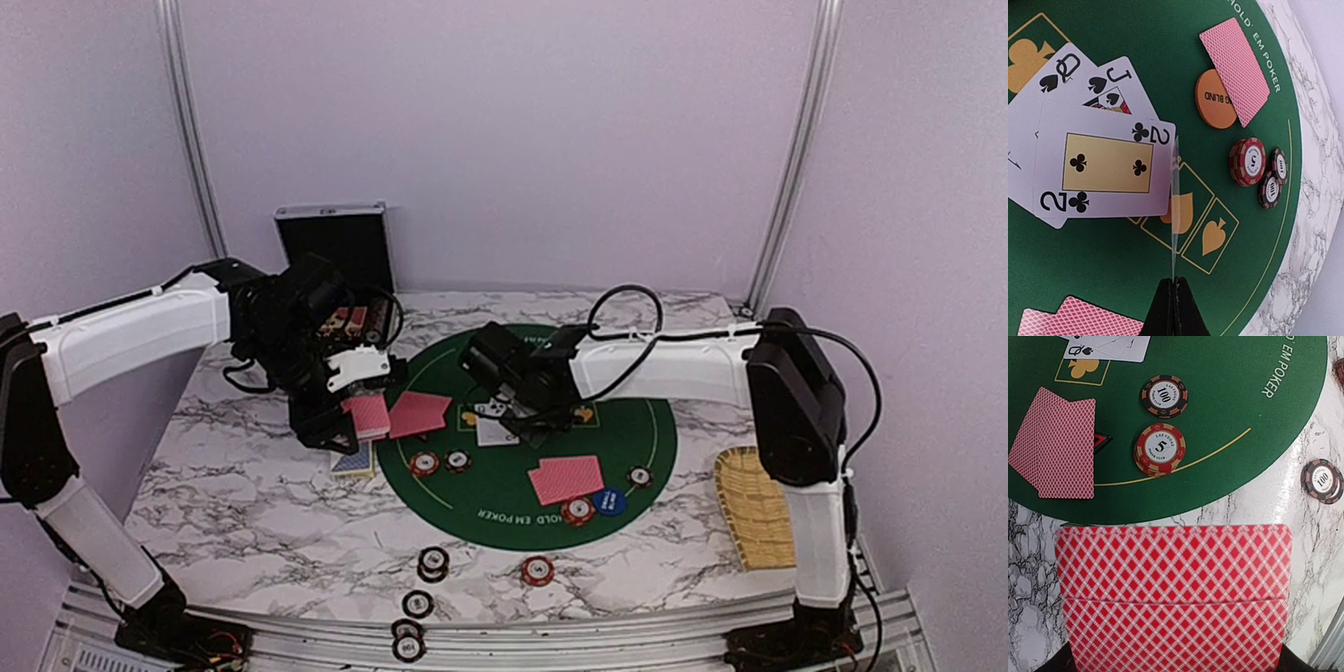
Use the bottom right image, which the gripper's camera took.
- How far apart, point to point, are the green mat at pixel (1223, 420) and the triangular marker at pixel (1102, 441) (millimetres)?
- 108 millimetres
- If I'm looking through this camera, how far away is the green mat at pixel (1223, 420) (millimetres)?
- 200 millimetres
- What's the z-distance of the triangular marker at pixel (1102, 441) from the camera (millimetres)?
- 196 millimetres
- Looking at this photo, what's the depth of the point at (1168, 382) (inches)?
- 8 inches
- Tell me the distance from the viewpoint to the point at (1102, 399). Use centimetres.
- 20 centimetres
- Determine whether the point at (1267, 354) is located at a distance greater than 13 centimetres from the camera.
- Yes
